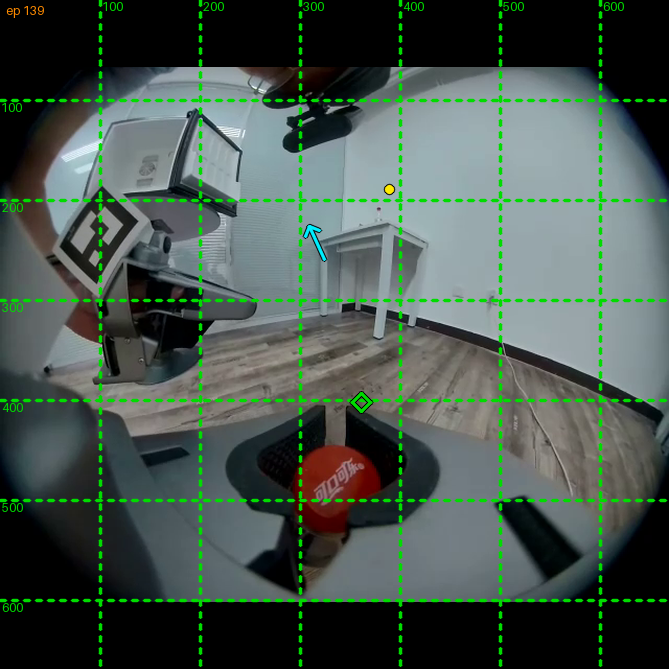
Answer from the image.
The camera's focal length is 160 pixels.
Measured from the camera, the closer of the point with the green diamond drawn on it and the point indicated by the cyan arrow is the point with the green diamond drawn on it.
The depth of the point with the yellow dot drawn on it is 1.22 m.
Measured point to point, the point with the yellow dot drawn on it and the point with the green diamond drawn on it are 1.82 m apart.
